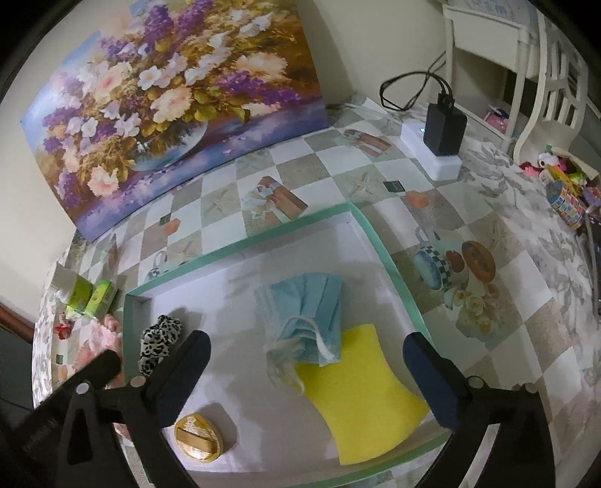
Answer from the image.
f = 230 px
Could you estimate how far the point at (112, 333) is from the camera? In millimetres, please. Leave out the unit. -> 215
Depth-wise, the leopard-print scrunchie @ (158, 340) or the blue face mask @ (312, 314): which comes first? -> blue face mask
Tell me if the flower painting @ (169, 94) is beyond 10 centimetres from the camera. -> yes
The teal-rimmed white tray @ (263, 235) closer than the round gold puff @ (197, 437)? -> no
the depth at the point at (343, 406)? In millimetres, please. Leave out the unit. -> 137
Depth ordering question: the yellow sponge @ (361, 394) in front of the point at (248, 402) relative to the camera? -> yes
